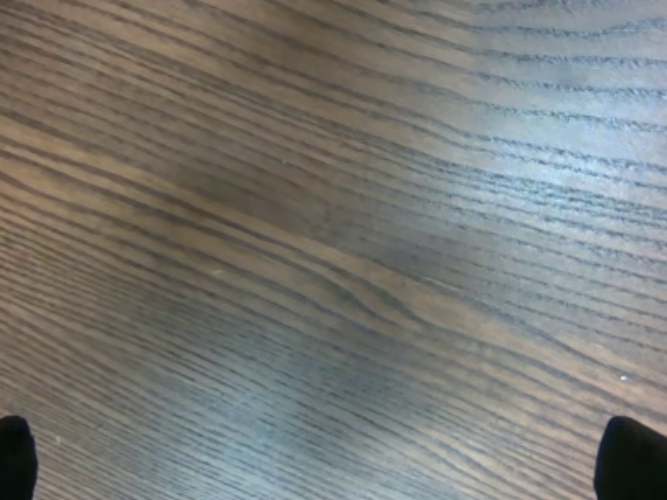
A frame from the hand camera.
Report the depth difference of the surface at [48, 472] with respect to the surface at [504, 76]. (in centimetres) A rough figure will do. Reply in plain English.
About 4 cm further away.
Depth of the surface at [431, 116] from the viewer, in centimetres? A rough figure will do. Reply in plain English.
That's 18 cm.
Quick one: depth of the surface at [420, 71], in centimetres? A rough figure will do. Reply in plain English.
It's about 18 cm away.
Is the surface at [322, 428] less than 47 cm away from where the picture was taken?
Yes
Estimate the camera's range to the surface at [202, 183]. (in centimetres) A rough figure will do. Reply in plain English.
Somewhere near 19 cm.
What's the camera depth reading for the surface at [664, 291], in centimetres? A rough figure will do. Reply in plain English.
Approximately 18 cm.
